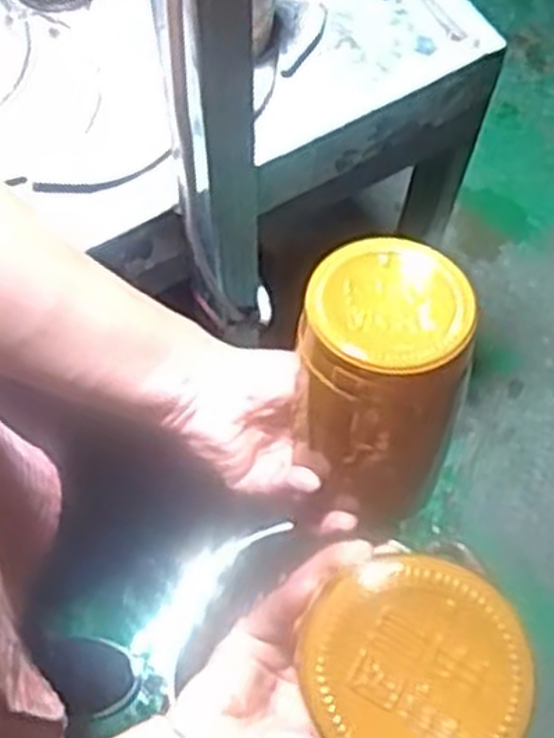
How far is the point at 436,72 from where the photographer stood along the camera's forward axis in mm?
809

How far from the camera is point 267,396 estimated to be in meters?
0.555

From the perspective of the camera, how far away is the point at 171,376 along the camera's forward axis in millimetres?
528

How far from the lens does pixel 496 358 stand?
1463 mm

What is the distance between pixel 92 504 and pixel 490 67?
0.774m

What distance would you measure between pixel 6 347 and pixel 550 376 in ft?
3.616

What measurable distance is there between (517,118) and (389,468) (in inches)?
48.77

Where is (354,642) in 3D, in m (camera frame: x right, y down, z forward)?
(0.025, 0.091, 0.342)

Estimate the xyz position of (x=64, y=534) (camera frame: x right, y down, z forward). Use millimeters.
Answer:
(-280, 216, 1303)

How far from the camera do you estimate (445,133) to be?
875mm

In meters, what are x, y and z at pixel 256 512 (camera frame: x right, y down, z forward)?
(-0.030, 0.185, 1.311)

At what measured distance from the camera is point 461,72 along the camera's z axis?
0.816 metres

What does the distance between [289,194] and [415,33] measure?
17.4cm

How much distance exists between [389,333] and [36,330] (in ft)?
0.556

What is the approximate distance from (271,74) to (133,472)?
67.4 cm

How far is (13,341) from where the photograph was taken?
481 mm

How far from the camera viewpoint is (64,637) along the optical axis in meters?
1.261

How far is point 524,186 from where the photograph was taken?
61.69 inches
